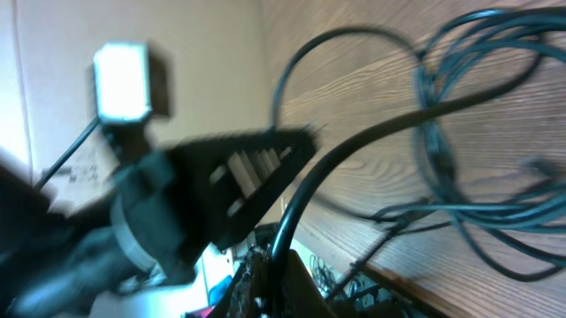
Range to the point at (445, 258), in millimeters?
approx. 373 mm
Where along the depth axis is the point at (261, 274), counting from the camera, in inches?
approx. 3.0 in
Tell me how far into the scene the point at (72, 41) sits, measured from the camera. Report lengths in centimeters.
approx. 77.5 cm
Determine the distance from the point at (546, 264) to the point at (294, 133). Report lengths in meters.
approx. 0.280 m
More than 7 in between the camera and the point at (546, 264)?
yes
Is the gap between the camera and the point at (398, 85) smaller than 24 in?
yes
